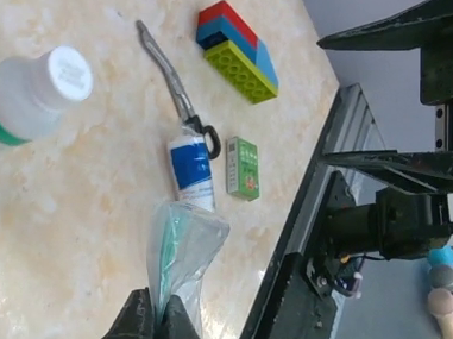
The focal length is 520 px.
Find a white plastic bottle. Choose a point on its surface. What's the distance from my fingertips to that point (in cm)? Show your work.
Where the fingertips would meet: at (154, 308), depth: about 14.9 cm
White plastic bottle: at (4, 111), depth: about 27.1 cm
Forward = object depth - fingertip depth = 27.1 - 14.9 = 12.2 cm
Right of the fingertips: about -8.0 cm
Down from the fingertips: about -8.8 cm
Total distance = sqrt(forward^2 + right^2 + down^2) = sqrt(12.2^2 + (-8.0)^2 + (-8.8)^2) = 17.0 cm
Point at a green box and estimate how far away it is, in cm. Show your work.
Location: (241, 151)
Opposite edges: (242, 139), (242, 198)
Span in pixels = 198 - 139 = 59 px
Physical span: about 6.2 cm
Distance = focal length * physical span / span in pixels = 520 * 6.2 / 59 = 54.6 cm
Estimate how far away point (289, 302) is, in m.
0.59
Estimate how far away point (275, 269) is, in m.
0.59
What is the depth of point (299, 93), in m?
0.69
